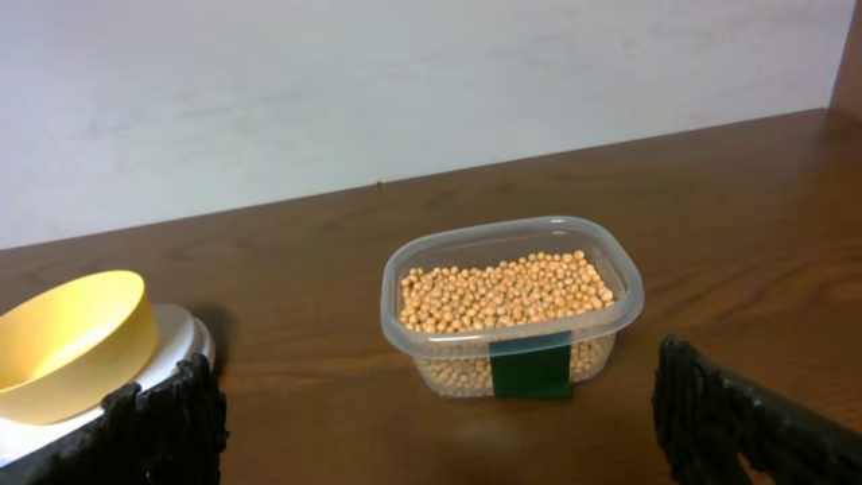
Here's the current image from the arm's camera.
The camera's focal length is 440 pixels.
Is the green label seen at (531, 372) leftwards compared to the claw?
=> No
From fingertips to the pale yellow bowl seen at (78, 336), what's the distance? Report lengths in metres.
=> The fingertips are 0.368 m from the pale yellow bowl seen at (78, 336).
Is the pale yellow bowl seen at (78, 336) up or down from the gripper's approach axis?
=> In the gripper's frame, pointing straight at the pale yellow bowl seen at (78, 336) requires the gripper to move down.
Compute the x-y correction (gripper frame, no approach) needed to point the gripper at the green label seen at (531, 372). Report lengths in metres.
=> To line the gripper up with the green label seen at (531, 372) in its own frame, it should move 0.062 m to the right and 0.109 m down.
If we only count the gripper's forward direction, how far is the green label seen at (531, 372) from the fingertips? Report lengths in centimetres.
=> Still 13.3 cm.
